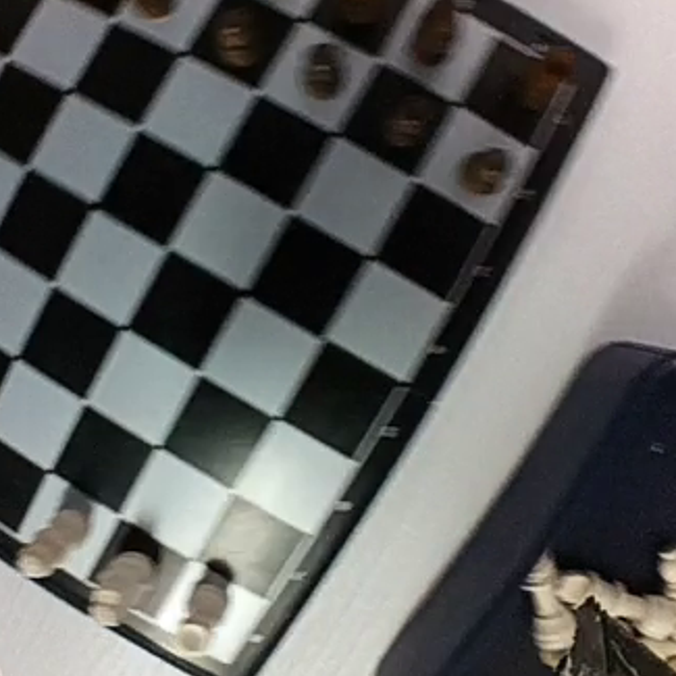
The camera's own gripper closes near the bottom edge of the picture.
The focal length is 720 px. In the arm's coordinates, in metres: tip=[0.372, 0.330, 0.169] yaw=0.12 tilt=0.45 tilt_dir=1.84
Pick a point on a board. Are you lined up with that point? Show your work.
Board: at (107, 273)
Spot straight below the gripper: (307, 450)
Error right in the image ≈ -0.071 m
Error up in the image ≈ 0.065 m
Image right, in the arm's axes = (cos(yaw), sin(yaw)) = (cos(0.12), sin(0.12)) = (0.993, 0.120)
Image up, in the arm's axes = (-sin(yaw), cos(yaw)) = (-0.120, 0.993)
Move = error right * image right + error up * image up = -0.071 * (0.993, 0.120) + 0.065 * (-0.120, 0.993) = (-0.078, 0.056) m
New position = tip + move = (0.372, 0.330) + (-0.078, 0.056) = (0.294, 0.386) m
Length of the move = sqrt((-0.078)^2 + 0.056^2) = 0.096 m
Lined up (within 0.02 m)? 0.096 >= 0.02, so no
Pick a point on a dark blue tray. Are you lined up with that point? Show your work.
Dark blue tray: at (656, 454)
Spot straight below the gripper: (307, 450)
Error right in the image ≈ 0.139 m
Error up in the image ≈ -0.010 m
Image right, in the arm's axes = (cos(yaw), sin(yaw)) = (cos(0.12), sin(0.12)) = (0.993, 0.120)
Image up, in the arm's axes = (-sin(yaw), cos(yaw)) = (-0.120, 0.993)
Move = error right * image right + error up * image up = 0.139 * (0.993, 0.120) + (-0.010) * (-0.120, 0.993) = (0.139, 0.007) m
New position = tip + move = (0.372, 0.330) + (0.139, 0.007) = (0.511, 0.337) m
Length of the move = sqrt(0.139^2 + 0.007^2) = 0.139 m
Lined up (within 0.02 m)? 0.139 >= 0.02, so no
